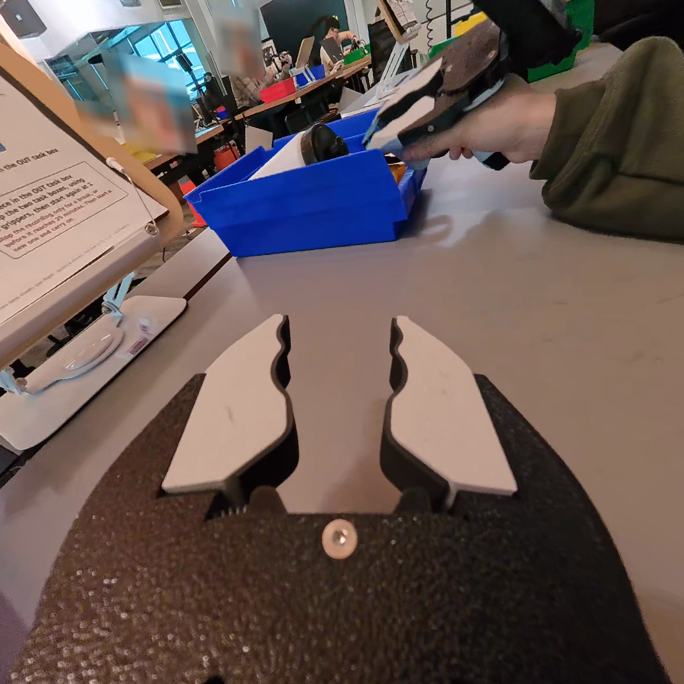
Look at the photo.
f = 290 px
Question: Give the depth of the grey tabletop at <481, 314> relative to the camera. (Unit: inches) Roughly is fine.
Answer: I'd say 9in.

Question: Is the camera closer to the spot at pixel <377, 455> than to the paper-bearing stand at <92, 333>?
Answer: Yes

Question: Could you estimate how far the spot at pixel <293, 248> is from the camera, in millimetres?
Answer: I'd estimate 404mm.

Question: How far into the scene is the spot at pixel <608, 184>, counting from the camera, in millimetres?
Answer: I'd say 231mm.

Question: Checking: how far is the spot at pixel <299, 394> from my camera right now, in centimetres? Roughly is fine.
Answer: It's 23cm away.

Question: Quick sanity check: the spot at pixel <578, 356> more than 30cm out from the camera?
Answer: No

